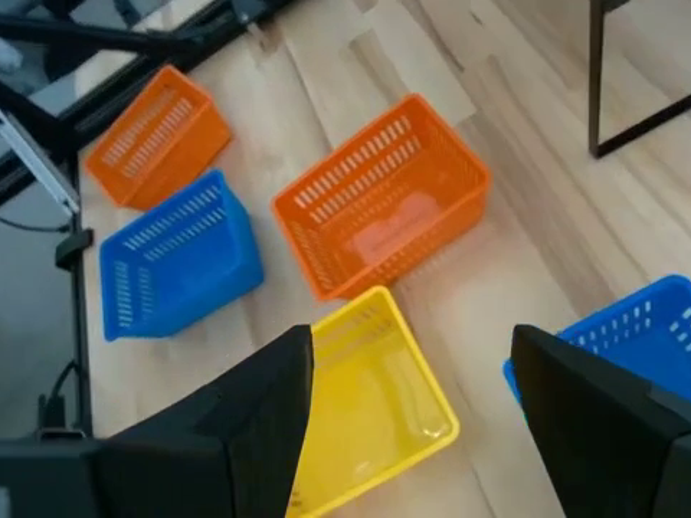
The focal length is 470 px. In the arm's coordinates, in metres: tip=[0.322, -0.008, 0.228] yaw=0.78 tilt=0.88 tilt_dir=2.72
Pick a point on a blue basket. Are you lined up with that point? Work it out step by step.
Blue basket: pixel (680, 359)
Spot straight below the gripper: (534, 432)
Error right in the picture ≈ 0.093 m
Error up in the picture ≈ 0.040 m
Picture right, in the arm's axes = (cos(yaw), sin(yaw)) = (cos(0.78), sin(0.78)) = (0.711, 0.703)
Picture up, in the arm's axes = (-sin(yaw), cos(yaw)) = (-0.703, 0.711)
Move = error right · picture right + error up · picture up = 0.093 · (0.711, 0.703) + 0.040 · (-0.703, 0.711) = (0.038, 0.094) m
New position = tip + move = (0.322, -0.008) + (0.038, 0.094) = (0.360, 0.086) m
Length of the move = √(0.038² + 0.094²) = 0.101 m
Lined up (within 0.02 m)? 0.101 ≥ 0.02, so no
